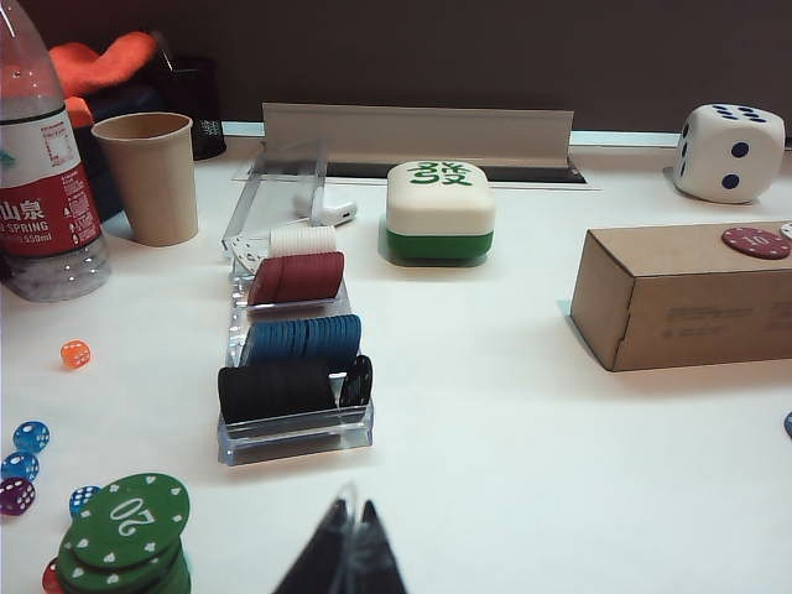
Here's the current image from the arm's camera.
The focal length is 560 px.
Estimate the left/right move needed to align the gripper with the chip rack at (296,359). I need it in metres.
Left by 0.050 metres

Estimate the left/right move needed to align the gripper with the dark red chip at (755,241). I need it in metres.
Right by 0.220 metres

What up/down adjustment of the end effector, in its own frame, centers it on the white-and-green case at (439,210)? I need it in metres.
Down by 0.068 metres

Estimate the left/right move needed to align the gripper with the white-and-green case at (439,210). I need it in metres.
Right by 0.031 metres

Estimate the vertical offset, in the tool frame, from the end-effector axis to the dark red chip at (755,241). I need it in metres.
Down by 0.058 metres

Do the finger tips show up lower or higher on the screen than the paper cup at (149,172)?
Lower

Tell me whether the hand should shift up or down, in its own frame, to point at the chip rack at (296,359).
Down

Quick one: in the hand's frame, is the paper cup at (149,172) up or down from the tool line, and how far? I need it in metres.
Down by 0.047 metres

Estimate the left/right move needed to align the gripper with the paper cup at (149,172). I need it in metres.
Left by 0.193 metres

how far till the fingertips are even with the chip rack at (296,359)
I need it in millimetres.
178 millimetres

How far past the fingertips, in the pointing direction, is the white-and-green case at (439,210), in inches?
13.3 inches

